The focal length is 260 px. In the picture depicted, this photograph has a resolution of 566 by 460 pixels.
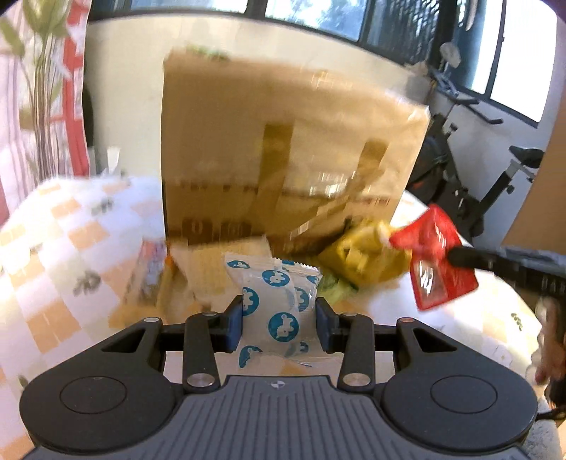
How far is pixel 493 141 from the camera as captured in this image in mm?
1133

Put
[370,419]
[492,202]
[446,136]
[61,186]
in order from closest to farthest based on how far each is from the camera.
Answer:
1. [370,419]
2. [61,186]
3. [492,202]
4. [446,136]

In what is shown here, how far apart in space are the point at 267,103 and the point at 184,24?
1.26m

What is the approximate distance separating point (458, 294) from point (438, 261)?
0.113 ft

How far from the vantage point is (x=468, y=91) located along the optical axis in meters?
1.31

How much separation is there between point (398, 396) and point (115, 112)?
59.21 inches

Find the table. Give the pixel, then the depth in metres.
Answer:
(53,247), 0.262 metres

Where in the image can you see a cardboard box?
[283,155]

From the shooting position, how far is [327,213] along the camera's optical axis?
310mm

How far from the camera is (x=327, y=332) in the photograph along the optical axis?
10.2 cm

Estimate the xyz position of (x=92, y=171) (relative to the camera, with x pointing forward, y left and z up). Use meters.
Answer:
(0.922, 0.817, 0.303)

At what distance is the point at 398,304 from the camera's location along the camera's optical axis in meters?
0.30

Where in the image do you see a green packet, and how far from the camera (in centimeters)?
[333,287], 29.1 centimeters

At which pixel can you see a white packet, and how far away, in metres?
(278, 311), 0.130 metres

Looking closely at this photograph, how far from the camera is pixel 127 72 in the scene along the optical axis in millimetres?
964

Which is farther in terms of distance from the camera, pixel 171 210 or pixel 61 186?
pixel 61 186

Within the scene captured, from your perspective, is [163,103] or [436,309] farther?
[436,309]

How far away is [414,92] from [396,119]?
5.845ft

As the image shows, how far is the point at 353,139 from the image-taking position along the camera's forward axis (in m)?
0.26

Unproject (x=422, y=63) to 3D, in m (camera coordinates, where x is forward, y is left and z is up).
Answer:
(1.434, -1.071, 1.322)

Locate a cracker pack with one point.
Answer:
(229, 261)

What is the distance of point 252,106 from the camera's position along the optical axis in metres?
0.22

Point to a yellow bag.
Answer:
(361, 254)
